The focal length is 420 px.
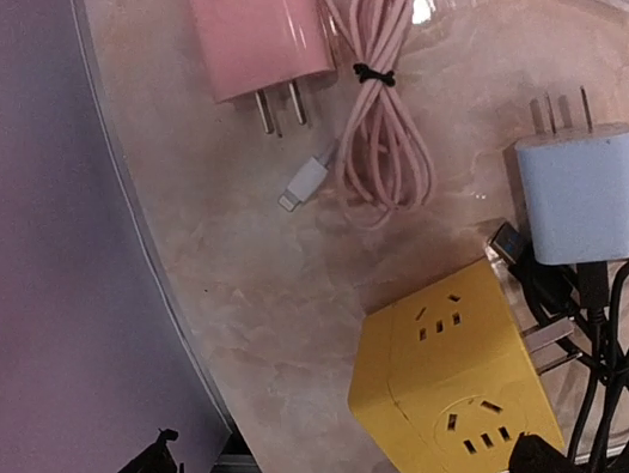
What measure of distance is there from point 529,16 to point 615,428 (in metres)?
0.212

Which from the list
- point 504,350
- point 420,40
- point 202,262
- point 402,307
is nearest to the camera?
point 504,350

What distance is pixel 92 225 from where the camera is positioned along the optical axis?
20.3 cm

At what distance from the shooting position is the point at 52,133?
180 mm

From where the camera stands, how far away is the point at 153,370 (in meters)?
0.230

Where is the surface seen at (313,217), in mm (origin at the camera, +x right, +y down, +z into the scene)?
(0, -8, 170)

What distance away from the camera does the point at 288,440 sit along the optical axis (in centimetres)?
21.9

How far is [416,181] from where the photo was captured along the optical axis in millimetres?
150

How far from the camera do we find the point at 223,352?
0.205m

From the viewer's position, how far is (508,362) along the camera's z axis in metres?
0.108

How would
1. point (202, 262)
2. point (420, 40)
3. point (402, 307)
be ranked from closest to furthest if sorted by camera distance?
1. point (420, 40)
2. point (402, 307)
3. point (202, 262)

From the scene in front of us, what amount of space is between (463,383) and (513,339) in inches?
0.79

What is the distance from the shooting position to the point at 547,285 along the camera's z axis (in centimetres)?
14.2

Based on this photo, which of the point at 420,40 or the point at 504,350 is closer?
the point at 504,350

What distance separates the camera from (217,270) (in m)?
0.189

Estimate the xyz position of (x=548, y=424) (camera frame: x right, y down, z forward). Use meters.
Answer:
(0.076, 0.061, 0.113)

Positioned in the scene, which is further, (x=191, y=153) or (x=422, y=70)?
(x=191, y=153)

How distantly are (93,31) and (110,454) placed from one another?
208mm

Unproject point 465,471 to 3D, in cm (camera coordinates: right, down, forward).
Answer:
(5.3, 8.3, 12.8)

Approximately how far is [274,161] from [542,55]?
0.111 meters

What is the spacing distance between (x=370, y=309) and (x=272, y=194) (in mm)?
64

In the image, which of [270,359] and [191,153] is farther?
[270,359]

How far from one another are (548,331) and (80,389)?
0.206 m
